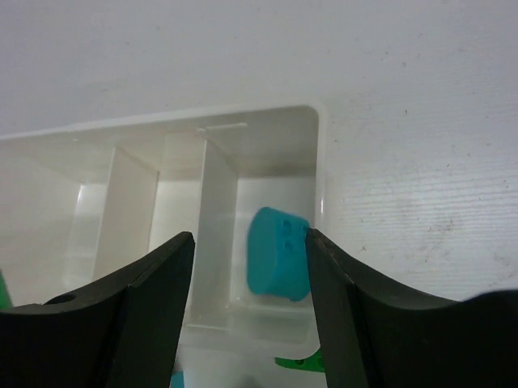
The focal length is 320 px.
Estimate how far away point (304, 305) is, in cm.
24.8
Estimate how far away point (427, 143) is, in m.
0.247
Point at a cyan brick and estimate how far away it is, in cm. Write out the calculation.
Location: (278, 255)
Edges: (278, 209), (278, 297)
Span in pixels = 297 - 209 = 88 px
Actual span ~ 6.2 cm
Depth = focal length * actual span / span in pixels = 320 * 6.2 / 88 = 22.5 cm
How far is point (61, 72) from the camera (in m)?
0.415
